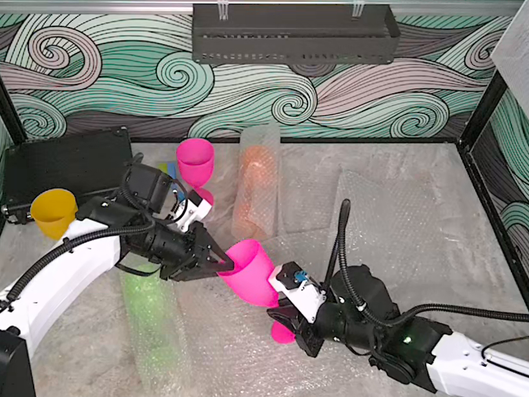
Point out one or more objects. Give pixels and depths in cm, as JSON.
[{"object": "black case box", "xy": [97, 163], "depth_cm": 120.4}]
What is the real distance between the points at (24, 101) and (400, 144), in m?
0.977
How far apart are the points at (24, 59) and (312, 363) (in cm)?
91.5
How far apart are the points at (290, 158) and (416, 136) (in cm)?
36.7
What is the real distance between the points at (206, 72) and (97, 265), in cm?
68.8
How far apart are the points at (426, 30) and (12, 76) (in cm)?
96.9
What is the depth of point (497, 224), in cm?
113.2
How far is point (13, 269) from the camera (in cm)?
100.1
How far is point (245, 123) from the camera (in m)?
1.233
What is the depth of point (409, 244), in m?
1.025
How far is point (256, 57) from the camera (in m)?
1.052
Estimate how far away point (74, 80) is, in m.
1.126
